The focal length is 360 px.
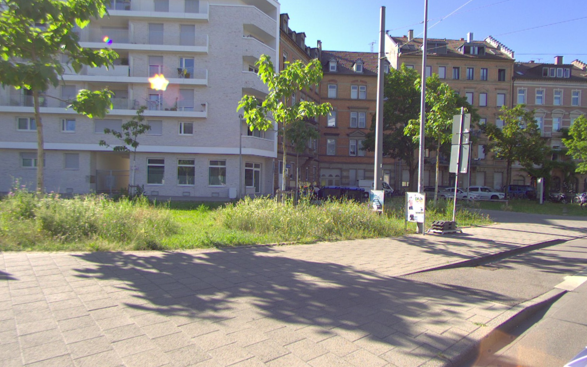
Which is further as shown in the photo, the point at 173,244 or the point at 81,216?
the point at 81,216

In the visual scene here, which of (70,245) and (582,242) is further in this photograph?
(582,242)

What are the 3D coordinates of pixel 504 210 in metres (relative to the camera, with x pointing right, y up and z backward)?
(13.00, -1.63, -22.06)

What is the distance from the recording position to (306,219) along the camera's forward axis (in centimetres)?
994

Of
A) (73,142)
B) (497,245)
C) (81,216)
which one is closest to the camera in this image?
(81,216)

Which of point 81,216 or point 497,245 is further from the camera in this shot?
point 497,245

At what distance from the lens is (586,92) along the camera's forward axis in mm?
49393

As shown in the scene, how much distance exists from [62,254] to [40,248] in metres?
0.81

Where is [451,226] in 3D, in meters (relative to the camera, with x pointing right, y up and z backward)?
(5.13, -1.35, -11.56)

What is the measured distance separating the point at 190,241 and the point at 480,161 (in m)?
48.9

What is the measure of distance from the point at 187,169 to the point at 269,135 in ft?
29.9

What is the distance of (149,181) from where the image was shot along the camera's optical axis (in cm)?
3200

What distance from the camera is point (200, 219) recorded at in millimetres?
12254

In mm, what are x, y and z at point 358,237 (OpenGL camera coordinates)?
(1702, -1363, -9348)

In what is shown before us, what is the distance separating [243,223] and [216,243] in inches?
92.1

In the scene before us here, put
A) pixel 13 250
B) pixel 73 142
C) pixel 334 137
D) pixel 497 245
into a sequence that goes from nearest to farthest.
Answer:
1. pixel 13 250
2. pixel 497 245
3. pixel 73 142
4. pixel 334 137

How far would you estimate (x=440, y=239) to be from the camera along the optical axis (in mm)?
9903

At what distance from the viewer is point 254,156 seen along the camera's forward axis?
34.0 meters

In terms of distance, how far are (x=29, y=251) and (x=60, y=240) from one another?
0.73 metres

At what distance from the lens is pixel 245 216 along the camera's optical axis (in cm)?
1001

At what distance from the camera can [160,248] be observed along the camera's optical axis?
6896 millimetres

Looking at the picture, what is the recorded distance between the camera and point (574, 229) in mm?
14060

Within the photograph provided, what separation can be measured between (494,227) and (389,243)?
684cm
